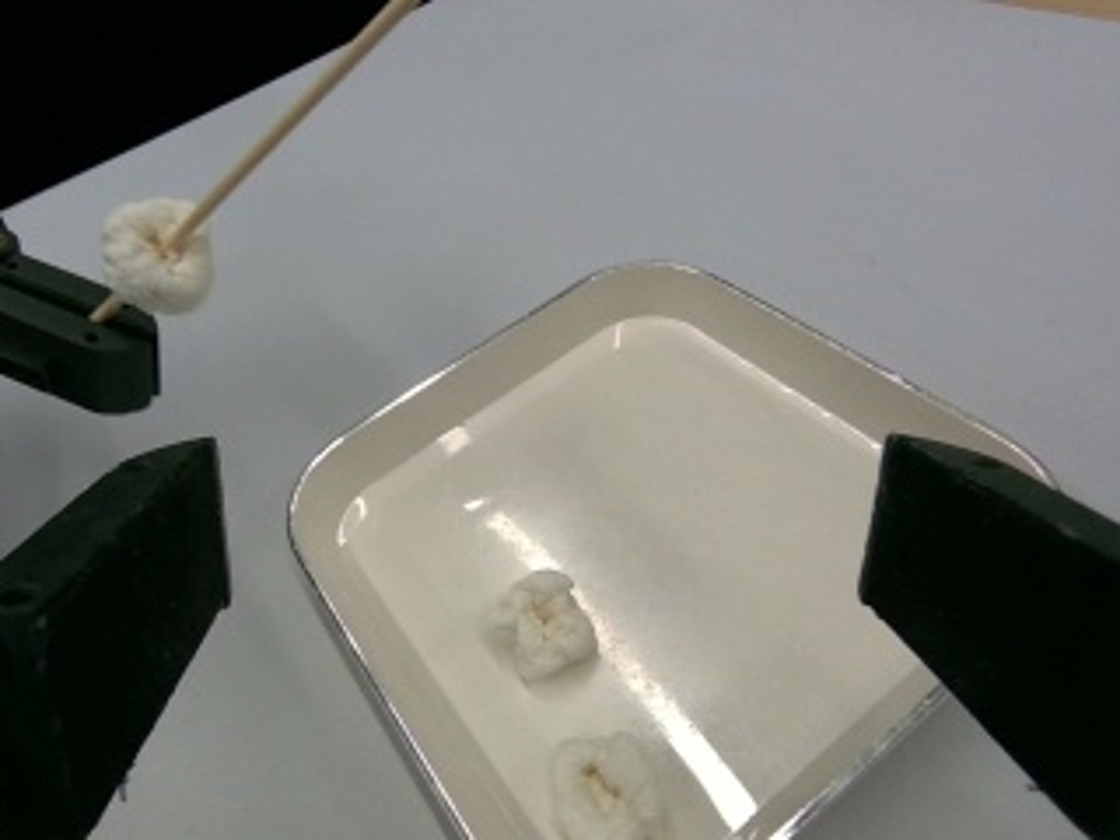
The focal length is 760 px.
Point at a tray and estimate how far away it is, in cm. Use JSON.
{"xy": [638, 449], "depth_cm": 22.0}
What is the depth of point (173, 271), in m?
0.15
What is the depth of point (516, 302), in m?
0.28
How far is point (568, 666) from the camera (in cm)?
18.1
